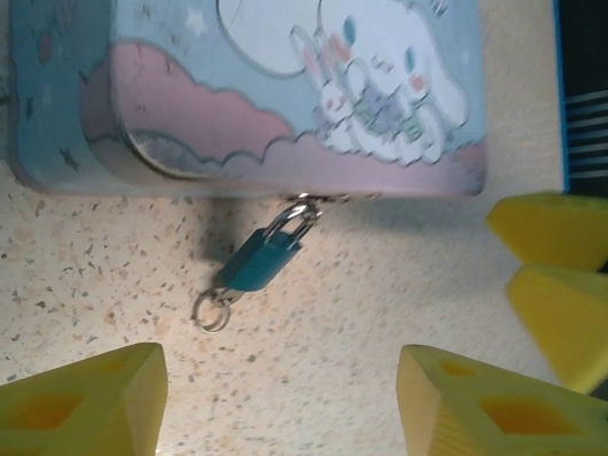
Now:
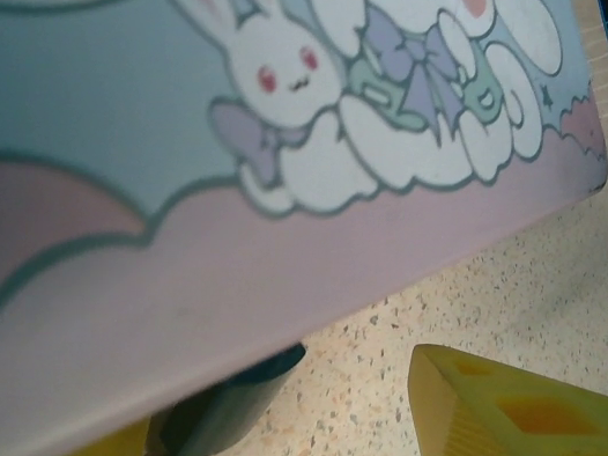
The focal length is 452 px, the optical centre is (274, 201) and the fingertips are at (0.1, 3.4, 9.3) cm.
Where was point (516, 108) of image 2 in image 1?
[429, 137]
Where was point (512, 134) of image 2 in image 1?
[422, 149]
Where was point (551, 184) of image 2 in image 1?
[439, 180]
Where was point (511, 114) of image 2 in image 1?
[425, 139]
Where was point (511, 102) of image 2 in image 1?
[427, 134]
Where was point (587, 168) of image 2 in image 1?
[466, 181]
